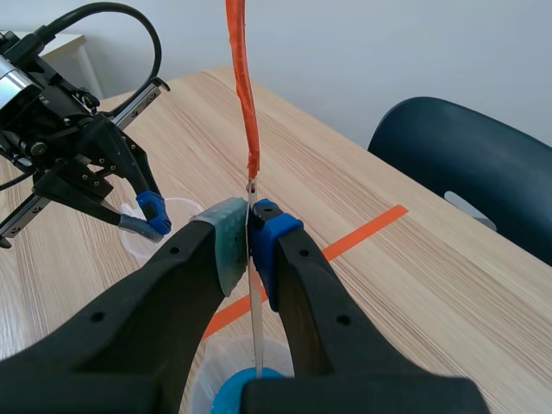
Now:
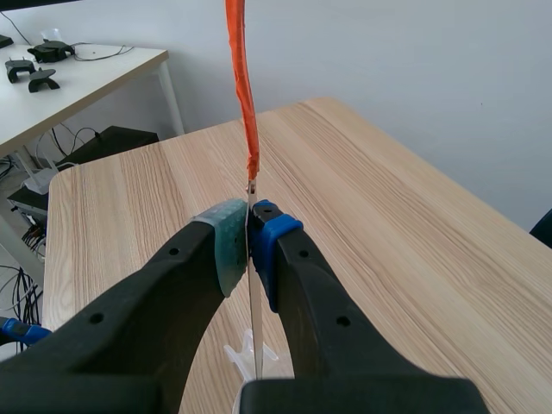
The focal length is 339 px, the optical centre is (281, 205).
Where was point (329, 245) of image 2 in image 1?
[216, 164]
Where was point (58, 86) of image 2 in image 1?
out of view
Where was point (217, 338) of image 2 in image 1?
hidden
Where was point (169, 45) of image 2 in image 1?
[84, 30]
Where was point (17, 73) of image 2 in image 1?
out of view
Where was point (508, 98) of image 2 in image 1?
[373, 62]
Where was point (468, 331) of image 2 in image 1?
[304, 202]
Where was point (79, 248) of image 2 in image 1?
[13, 187]
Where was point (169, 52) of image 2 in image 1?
[85, 36]
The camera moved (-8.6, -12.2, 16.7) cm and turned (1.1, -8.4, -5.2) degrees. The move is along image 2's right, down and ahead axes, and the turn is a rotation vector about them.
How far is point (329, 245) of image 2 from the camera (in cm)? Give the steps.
In image 1: (216, 164)
Lens distortion: small
Corrected for the turn = (216, 164) rotated by (-1.1, 8.4, 5.2) degrees = (270, 168)
Shift in y = 168 - 245 = -77 px
Pixels from centre = 168 - 205 = -37 px
Depth = (focal length × move down - pixels from centre × move ahead) / shift = (339 × (-12.2) - (-37) × 16.7) / (-77) = (-4135.8 - (-617.9)) / (-77) = -3517.9 / (-77) = 45.7 cm
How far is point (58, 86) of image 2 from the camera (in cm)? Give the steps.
In image 1: out of view, so can't triangulate
Depth by eye ≈ 98.6 cm
